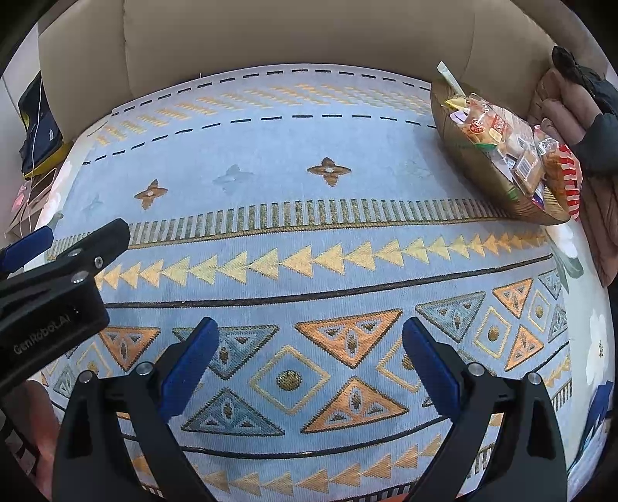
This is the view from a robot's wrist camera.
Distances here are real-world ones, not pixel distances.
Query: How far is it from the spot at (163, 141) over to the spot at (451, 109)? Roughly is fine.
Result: ~37 cm
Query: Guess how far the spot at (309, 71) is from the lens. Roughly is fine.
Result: ~30 cm
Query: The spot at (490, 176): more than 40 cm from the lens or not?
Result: no
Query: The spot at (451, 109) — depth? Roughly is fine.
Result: ~21 cm
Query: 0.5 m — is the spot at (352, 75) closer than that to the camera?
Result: yes
